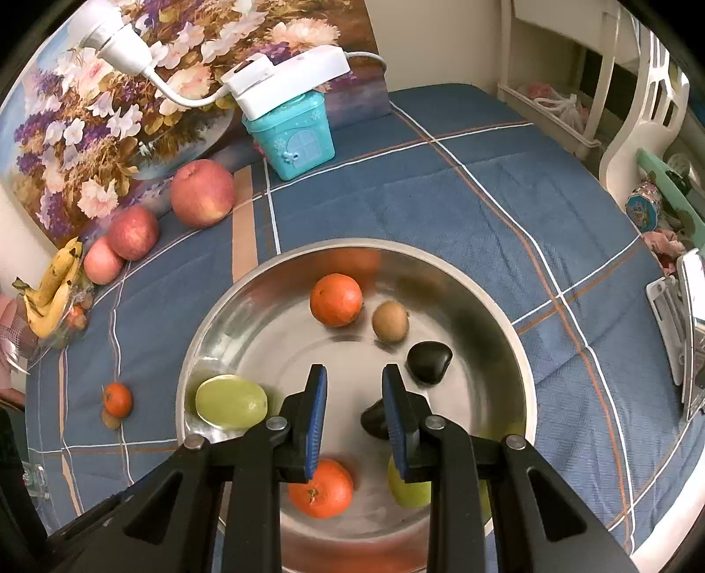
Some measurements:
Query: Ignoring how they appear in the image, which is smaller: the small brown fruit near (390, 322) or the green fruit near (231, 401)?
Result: the small brown fruit
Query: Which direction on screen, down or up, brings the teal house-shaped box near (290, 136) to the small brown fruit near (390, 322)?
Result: down
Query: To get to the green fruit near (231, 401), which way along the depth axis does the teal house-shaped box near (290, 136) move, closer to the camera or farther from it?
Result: closer
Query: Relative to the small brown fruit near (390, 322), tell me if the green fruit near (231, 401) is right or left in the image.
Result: left
